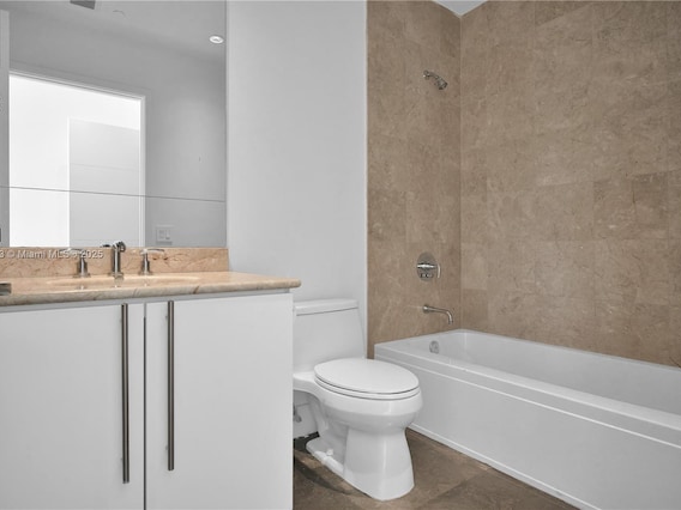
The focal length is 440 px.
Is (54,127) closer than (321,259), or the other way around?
(54,127)

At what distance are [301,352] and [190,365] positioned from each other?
816mm

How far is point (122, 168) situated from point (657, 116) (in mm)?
2408

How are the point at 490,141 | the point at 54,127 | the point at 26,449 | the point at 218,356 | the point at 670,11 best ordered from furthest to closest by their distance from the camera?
the point at 490,141
the point at 670,11
the point at 54,127
the point at 218,356
the point at 26,449

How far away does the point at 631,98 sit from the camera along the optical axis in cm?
218

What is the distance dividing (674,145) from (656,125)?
131mm

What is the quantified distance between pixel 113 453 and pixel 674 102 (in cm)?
262

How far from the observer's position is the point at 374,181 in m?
2.47

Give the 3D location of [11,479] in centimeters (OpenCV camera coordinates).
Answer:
(-78, 53, 103)

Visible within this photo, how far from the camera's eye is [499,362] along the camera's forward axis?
264 centimetres

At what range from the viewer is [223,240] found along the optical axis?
1951 millimetres

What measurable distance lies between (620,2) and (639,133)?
0.68 meters

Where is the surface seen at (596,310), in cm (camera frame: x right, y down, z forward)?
(134, 29, 232)

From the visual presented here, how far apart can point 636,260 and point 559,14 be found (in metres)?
1.41

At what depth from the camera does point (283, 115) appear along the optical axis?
2.15 meters

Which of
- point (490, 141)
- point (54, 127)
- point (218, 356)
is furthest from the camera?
point (490, 141)

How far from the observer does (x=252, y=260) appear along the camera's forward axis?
6.71 ft

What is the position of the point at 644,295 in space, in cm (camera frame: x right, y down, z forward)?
(147, 19, 215)

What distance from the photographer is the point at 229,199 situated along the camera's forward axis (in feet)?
6.46

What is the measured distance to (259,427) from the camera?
55.3 inches

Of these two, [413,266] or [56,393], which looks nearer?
[56,393]

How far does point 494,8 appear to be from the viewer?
2.76 metres

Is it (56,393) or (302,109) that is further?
(302,109)
